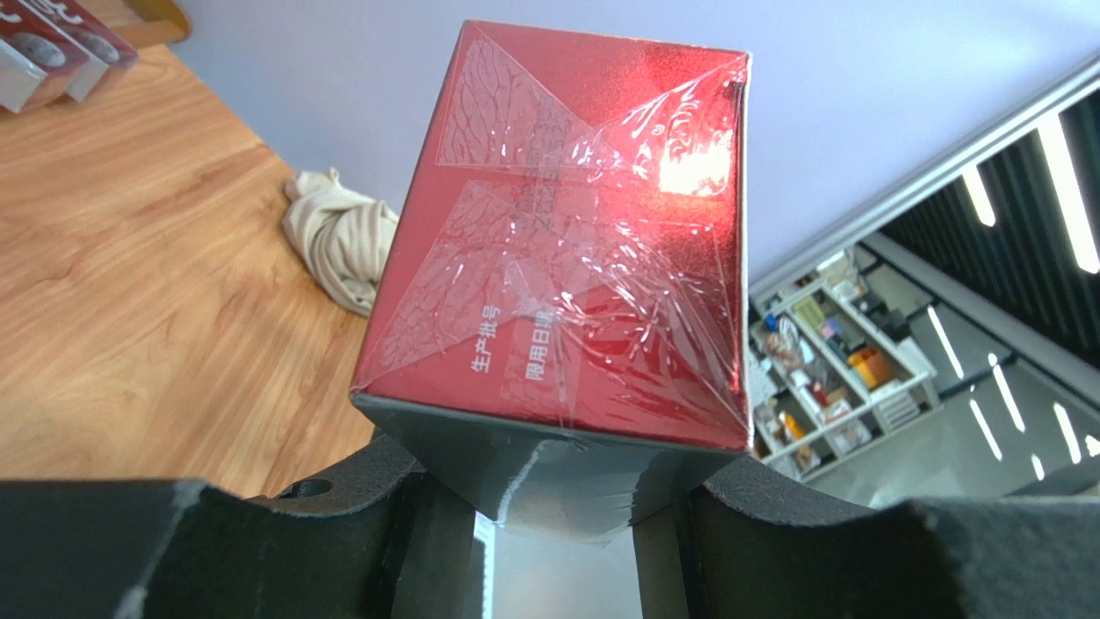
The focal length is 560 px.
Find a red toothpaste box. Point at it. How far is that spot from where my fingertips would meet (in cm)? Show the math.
Where the fingertips would meet: at (554, 386), depth ≈ 14.9 cm
Red toothpaste box: at (547, 372), depth ≈ 6.6 cm
Forward = object depth − fingertip depth = 6.6 − 14.9 = -8.3 cm
Right of the fingertips ≈ 0.0 cm
Down from the fingertips ≈ -1.2 cm
Straight-line distance = √(forward² + right² + down²) = √((-8.3)² + 0.0² + (-1.2)²) = 8.4 cm
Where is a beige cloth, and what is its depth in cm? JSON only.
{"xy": [338, 222], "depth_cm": 58.3}
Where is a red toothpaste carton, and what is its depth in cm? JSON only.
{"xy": [108, 50], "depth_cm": 43.2}
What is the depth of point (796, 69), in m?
0.712
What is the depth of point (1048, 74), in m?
0.736
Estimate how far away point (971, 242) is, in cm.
399.0
